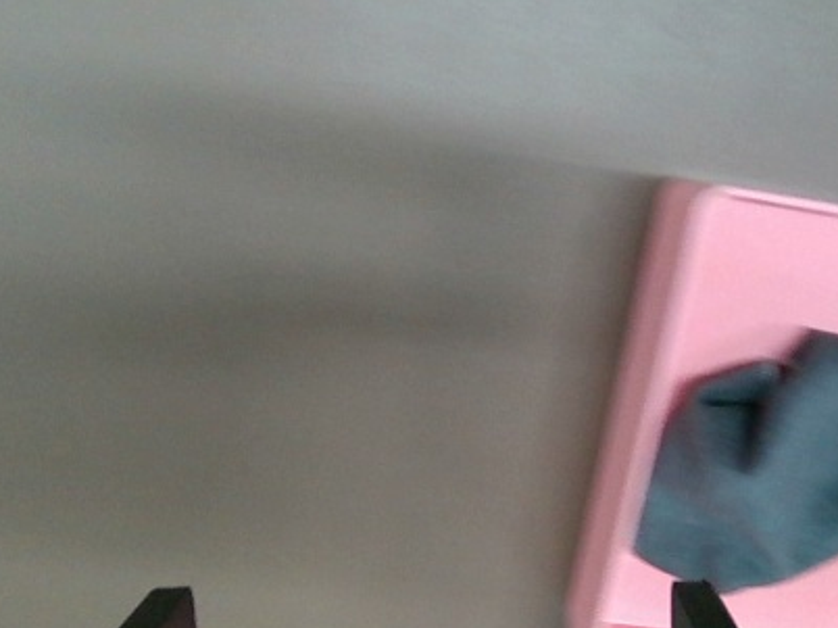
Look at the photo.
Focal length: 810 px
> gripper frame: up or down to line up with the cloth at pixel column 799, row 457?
down
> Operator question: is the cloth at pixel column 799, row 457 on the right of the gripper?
yes
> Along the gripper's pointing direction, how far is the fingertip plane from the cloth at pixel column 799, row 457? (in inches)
12.2
